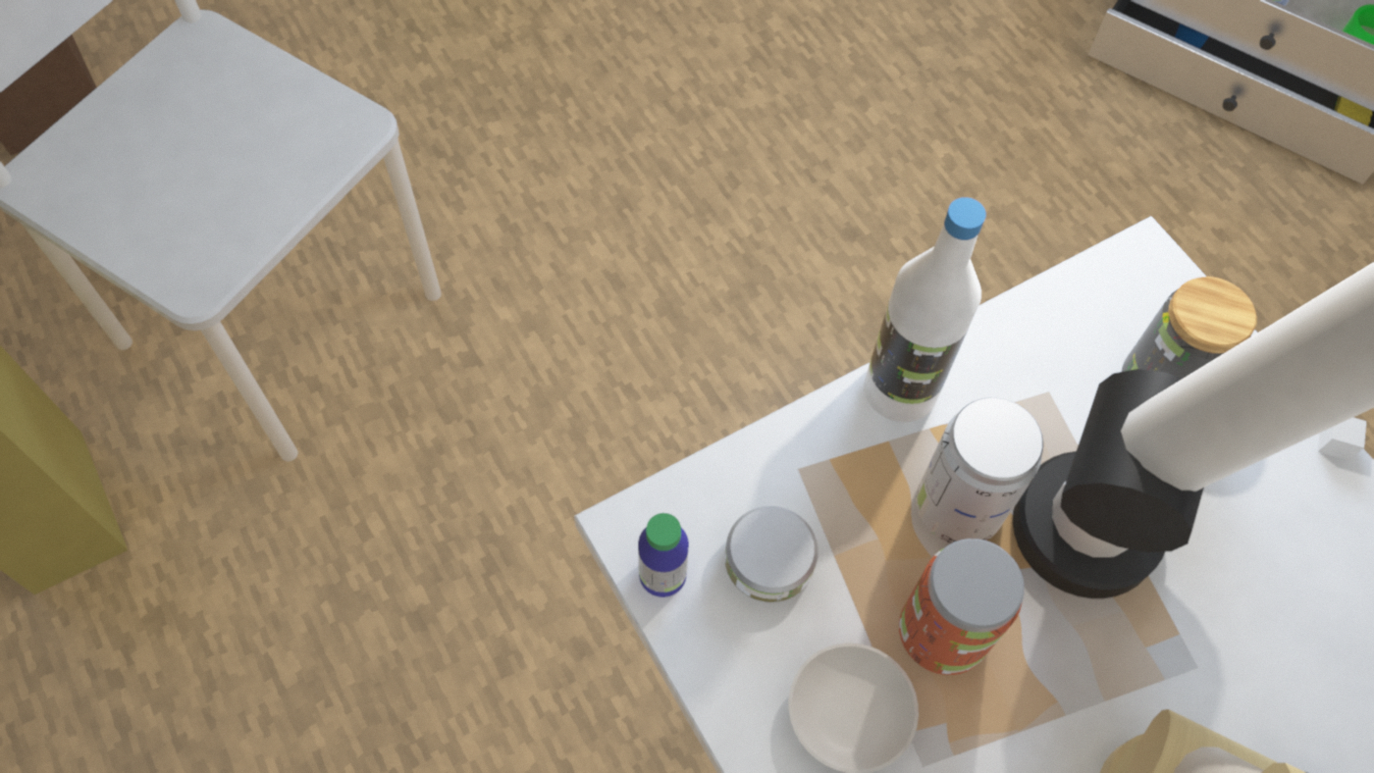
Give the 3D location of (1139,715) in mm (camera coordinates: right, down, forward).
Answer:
(405, 294, 1105)

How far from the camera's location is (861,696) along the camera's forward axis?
3.618ft

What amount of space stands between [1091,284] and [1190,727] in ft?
1.681

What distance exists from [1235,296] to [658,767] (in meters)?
1.096

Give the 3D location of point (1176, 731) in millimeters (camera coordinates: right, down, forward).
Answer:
(383, 270, 969)

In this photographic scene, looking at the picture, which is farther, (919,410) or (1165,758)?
(919,410)

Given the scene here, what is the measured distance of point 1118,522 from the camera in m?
1.031

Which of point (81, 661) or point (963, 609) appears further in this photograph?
point (81, 661)

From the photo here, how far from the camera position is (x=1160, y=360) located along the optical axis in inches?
46.42

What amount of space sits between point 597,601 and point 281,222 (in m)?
0.747

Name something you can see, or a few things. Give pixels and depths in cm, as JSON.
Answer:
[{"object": "bottle", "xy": [926, 320], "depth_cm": 107.2}, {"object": "cube", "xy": [1344, 438], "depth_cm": 120.7}]

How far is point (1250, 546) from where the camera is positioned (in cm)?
118.4

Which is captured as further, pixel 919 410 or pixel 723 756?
pixel 919 410

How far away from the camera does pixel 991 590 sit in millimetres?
1012

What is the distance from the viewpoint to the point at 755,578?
3.677 feet

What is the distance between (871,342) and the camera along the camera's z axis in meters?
2.191

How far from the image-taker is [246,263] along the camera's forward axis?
66.66 inches

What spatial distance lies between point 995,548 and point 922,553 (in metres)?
0.149
